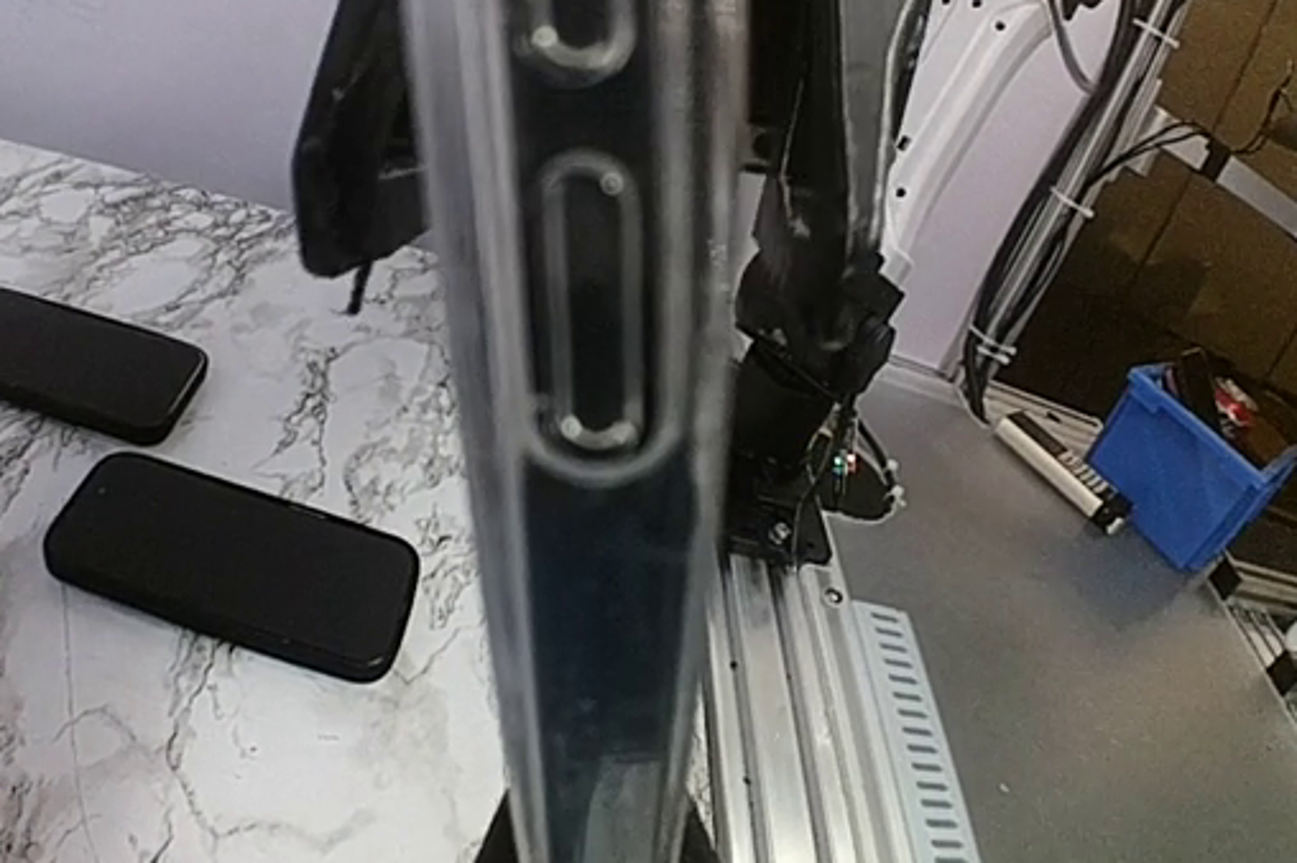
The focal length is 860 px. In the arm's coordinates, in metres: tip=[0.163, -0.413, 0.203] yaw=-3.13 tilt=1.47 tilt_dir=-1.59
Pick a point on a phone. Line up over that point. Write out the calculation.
Phone: at (284, 580)
Going straight down, the gripper lands: below the picture
Gap right in the picture ≈ -0.072 m
Gap up in the picture ≈ 0.182 m
Picture right, in the arm's axes = (cos(yaw), sin(yaw)) = (cos(-3.13), sin(-3.13)) = (-1.000, -0.012)
Picture up, in the arm's axes = (-sin(yaw), cos(yaw)) = (0.012, -1.000)
Move = gap right × picture right + gap up × picture up = -0.072 × (-1.000, -0.012) + 0.182 × (0.012, -1.000) = (0.074, -0.181) m
Target = tip + move = (0.163, -0.413) + (0.074, -0.181) = (0.237, -0.594) m
Length of the move = √(0.074² + (-0.181)²) = 0.196 m
Lined up before the move (within 0.02 m)? 0.196 ≥ 0.02, so no
